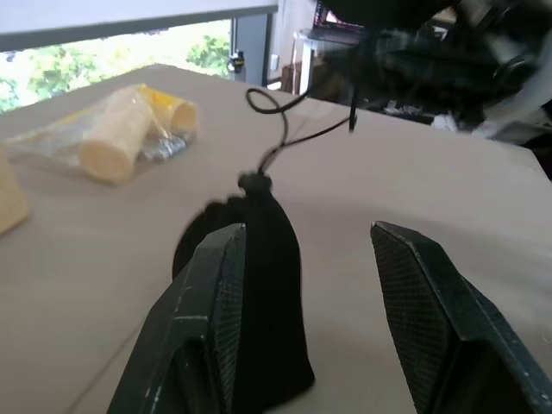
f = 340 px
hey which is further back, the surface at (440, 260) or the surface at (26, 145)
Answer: The surface at (26, 145)
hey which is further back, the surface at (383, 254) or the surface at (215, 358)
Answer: The surface at (383, 254)
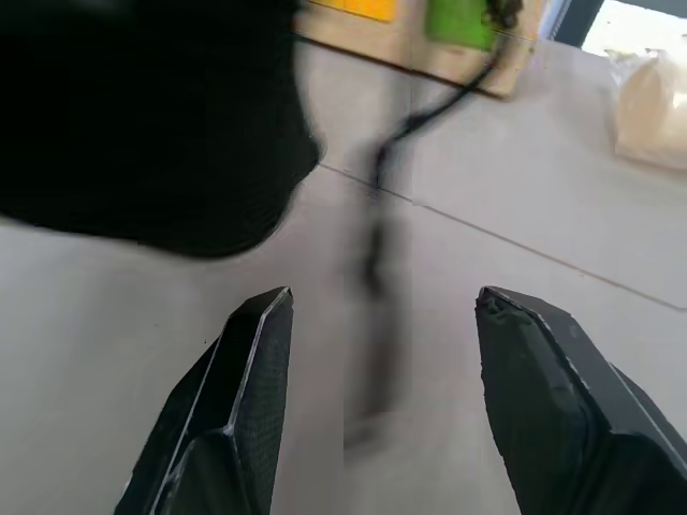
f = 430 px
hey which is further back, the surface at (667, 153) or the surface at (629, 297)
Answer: The surface at (667, 153)
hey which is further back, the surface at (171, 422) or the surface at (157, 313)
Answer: The surface at (157, 313)
